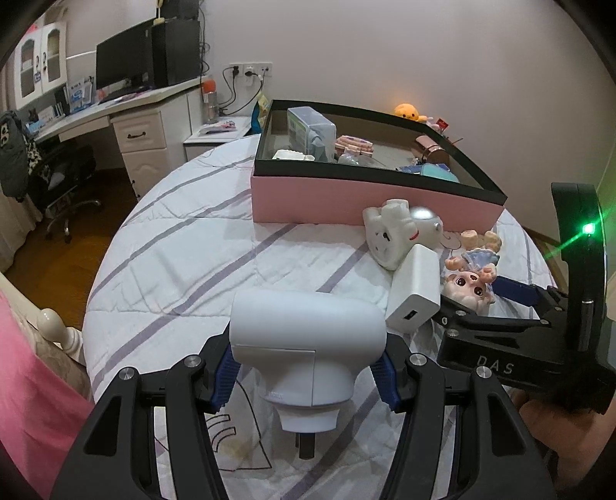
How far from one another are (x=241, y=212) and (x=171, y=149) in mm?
981

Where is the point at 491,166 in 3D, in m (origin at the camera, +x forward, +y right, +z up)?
(1.227, 1.369, 0.630)

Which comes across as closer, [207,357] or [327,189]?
[207,357]

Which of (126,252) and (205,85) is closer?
(126,252)

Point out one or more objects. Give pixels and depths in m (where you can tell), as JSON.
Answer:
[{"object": "doll", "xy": [470, 287], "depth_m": 0.141}, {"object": "bed cover", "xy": [173, 262], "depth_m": 0.163}, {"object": "desk", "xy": [116, 108]}]

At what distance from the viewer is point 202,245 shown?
17.7 cm

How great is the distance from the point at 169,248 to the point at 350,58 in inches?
52.24

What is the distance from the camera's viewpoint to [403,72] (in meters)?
0.930

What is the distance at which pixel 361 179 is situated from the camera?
0.593 ft

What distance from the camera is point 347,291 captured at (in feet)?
0.535

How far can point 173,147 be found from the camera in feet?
2.971

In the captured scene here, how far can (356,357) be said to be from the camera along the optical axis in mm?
76

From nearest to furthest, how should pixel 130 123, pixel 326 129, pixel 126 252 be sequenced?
pixel 126 252 < pixel 326 129 < pixel 130 123

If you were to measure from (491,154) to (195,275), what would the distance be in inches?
73.65

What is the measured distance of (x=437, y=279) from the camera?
0.443 feet

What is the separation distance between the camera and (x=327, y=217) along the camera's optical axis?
206mm

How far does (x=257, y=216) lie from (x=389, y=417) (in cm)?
18.1

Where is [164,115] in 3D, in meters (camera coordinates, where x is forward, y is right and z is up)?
(0.764, -0.588, 0.590)
